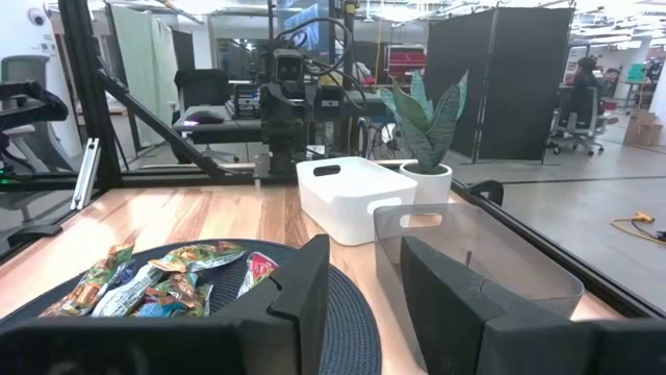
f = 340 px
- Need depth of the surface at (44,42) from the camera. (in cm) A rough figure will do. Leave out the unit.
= 362
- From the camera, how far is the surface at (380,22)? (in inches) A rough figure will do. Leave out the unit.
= 168
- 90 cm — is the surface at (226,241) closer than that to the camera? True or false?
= true
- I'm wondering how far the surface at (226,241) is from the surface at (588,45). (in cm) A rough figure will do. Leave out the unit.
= 552
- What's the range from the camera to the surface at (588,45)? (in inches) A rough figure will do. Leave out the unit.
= 171
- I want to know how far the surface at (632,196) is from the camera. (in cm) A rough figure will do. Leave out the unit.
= 334
